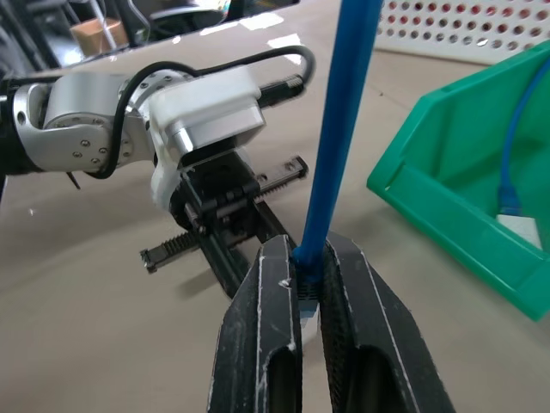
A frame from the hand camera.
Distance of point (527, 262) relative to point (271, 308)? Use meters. 0.162 m
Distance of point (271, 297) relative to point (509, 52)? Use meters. 0.419 m
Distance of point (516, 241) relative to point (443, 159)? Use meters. 0.080 m
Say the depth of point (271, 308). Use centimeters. Point (271, 308) sits about 6.5 cm away.
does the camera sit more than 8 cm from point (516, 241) yes
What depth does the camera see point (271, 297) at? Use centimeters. Its depth is about 6.8 cm.
